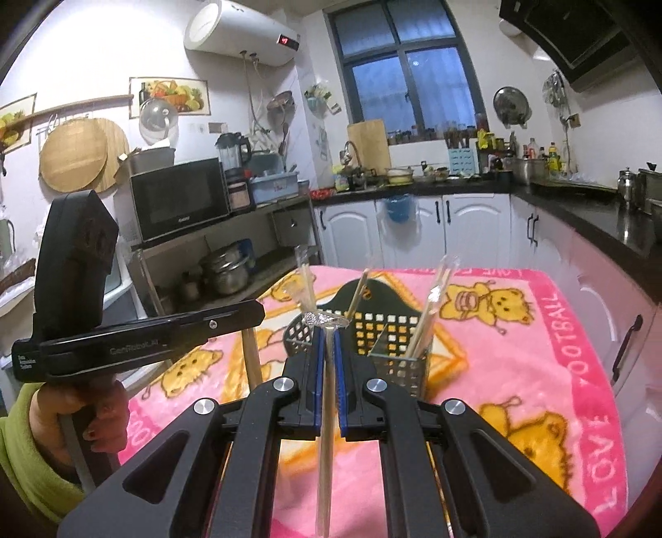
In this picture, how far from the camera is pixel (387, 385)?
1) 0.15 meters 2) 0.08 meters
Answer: 2
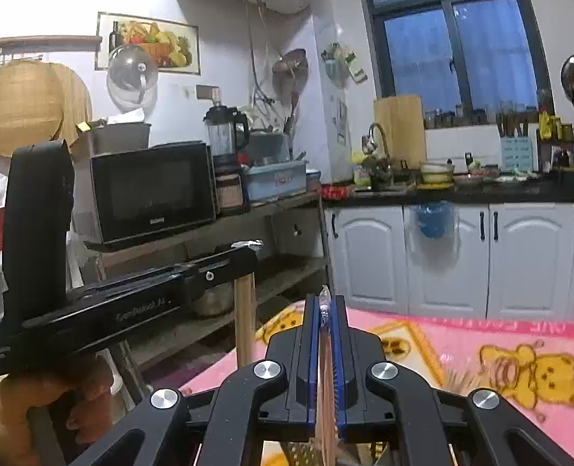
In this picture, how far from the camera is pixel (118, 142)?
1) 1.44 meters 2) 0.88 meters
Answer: 2
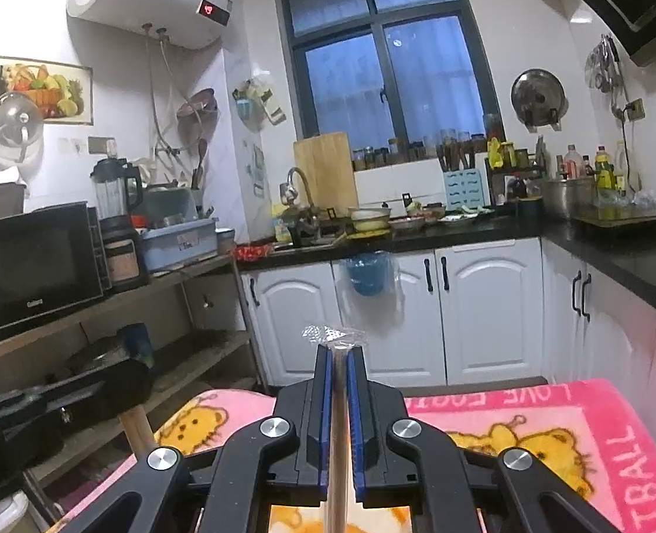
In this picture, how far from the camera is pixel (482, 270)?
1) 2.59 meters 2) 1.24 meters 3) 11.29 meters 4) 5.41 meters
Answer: 2
